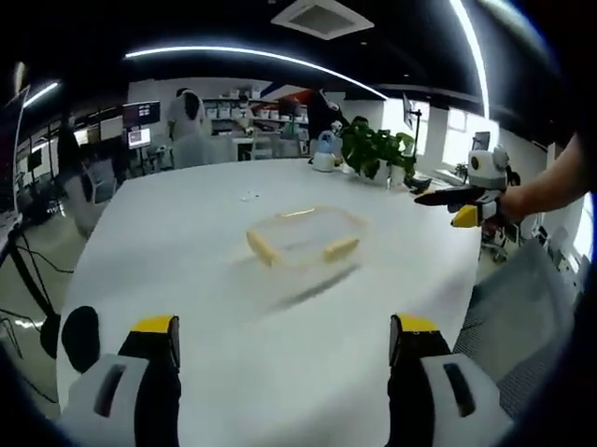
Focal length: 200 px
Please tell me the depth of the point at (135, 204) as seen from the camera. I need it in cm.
47.2

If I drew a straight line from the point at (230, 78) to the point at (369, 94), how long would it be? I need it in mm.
4384

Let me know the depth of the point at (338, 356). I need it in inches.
6.9

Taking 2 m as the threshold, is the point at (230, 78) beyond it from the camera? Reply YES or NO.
YES

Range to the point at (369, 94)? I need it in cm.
523.9

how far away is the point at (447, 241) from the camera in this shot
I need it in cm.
43.3

